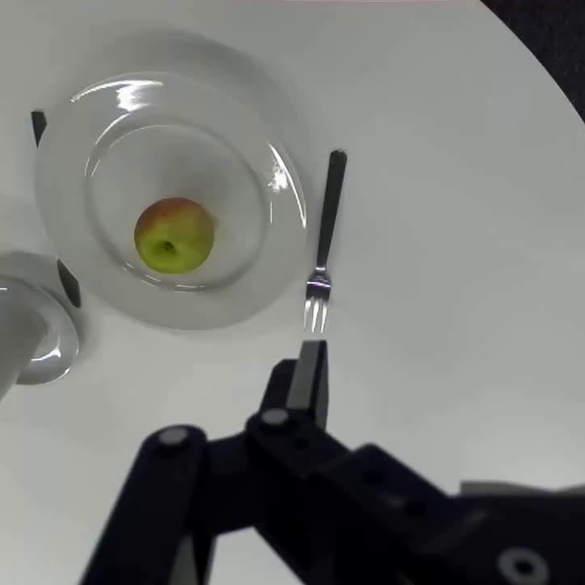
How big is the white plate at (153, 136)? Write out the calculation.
Physical size ≈ 25.4 cm
Opposite edges: (111, 78), (229, 323)
Apparent size = √((229 - 111)² + (323 - 78)²) = 272 px
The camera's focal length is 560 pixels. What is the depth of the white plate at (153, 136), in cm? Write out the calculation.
Depth = focal length · physical size / apparent size = 560 · 25.4 / 272 = 52.3 cm
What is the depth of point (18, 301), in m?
0.59
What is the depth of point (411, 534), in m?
0.08
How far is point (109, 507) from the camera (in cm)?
73.8
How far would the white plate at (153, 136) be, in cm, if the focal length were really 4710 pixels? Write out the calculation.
Depth = focal length · physical size / apparent size = 4710 · 25.4 / 272 = 439.8 cm
